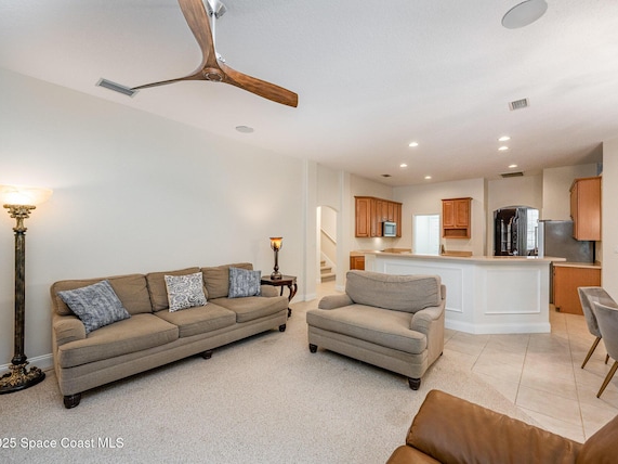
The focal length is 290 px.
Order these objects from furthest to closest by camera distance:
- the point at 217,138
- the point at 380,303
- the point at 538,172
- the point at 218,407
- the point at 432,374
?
the point at 538,172
the point at 217,138
the point at 380,303
the point at 432,374
the point at 218,407

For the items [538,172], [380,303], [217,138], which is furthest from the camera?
[538,172]

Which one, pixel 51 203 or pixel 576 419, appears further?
pixel 51 203

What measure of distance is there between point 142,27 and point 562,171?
7.69 metres

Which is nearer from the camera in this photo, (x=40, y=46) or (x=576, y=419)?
(x=576, y=419)

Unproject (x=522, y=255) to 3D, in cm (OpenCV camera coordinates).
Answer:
(541, 59, 701)

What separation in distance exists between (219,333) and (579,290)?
13.1 ft

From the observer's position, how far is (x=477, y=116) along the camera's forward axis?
350 cm

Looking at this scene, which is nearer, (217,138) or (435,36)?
(435,36)

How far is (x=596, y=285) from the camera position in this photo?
15.2 ft

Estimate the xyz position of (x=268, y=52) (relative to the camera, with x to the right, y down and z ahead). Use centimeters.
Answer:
(-33, -149, 241)

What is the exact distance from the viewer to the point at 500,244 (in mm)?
7358

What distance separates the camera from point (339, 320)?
307 cm

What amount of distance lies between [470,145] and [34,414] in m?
6.06

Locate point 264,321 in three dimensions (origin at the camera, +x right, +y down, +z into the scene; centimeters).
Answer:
(-58, 118, 383)

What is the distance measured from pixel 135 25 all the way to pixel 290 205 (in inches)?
148

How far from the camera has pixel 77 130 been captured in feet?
10.9

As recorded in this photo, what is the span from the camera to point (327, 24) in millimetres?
2062

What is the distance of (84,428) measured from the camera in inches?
85.1

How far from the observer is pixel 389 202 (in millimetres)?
8245

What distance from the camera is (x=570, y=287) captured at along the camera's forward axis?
4872 mm

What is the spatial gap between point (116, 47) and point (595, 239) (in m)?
7.05

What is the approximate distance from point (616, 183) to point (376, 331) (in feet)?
14.9
